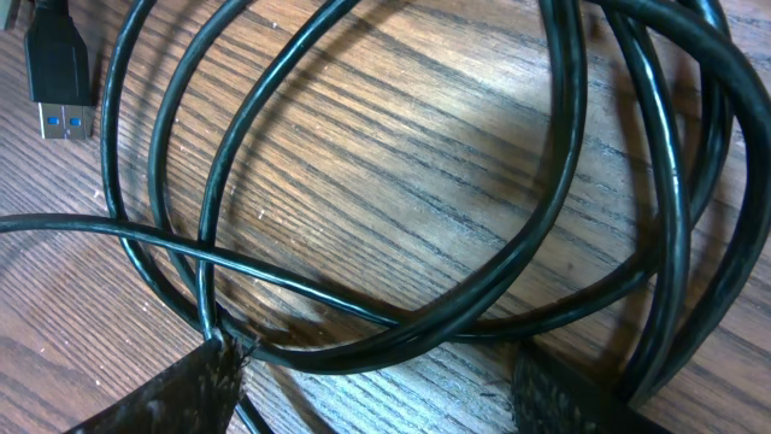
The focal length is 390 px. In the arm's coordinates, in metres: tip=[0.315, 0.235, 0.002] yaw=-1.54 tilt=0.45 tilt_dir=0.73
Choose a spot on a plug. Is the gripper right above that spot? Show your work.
Plug: at (54, 46)
Spot straight below the gripper: (390, 346)
Error right in the picture ≈ -0.118 m
Error up in the picture ≈ 0.088 m
Picture right, in the arm's axes = (cos(yaw), sin(yaw)) = (cos(-1.54), sin(-1.54)) = (0.031, -1.000)
Picture up, in the arm's axes = (-sin(yaw), cos(yaw)) = (1.000, 0.031)
Move = error right · picture right + error up · picture up = -0.118 · (0.031, -1.000) + 0.088 · (1.000, 0.031) = (0.084, 0.121) m
Goal = tip + move = (0.315, 0.235) + (0.084, 0.121) = (0.399, 0.356) m
Distance to move = √(0.084² + 0.121²) = 0.147 m
Lined up (within 0.02 m)? 0.147 ≥ 0.02, so no
